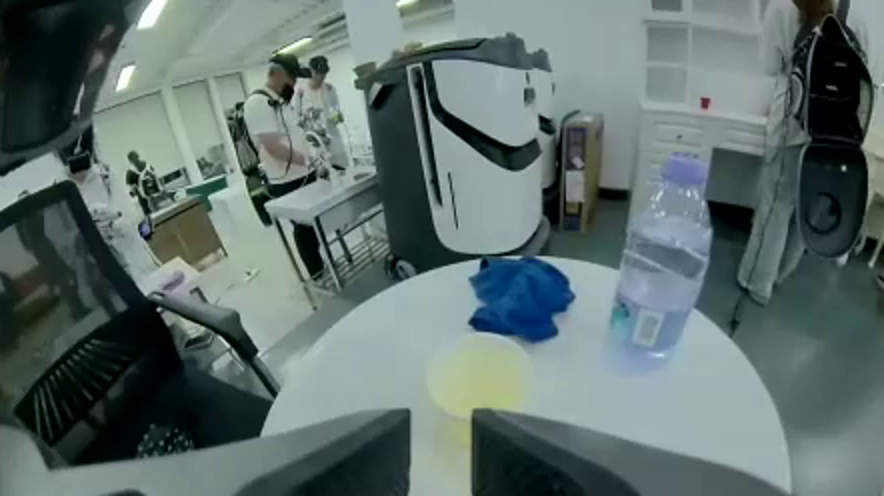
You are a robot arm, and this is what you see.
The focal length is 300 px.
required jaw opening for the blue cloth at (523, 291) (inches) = 4.0
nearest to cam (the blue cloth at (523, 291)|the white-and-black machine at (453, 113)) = blue cloth
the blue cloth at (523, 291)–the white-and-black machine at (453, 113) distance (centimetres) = 87.6
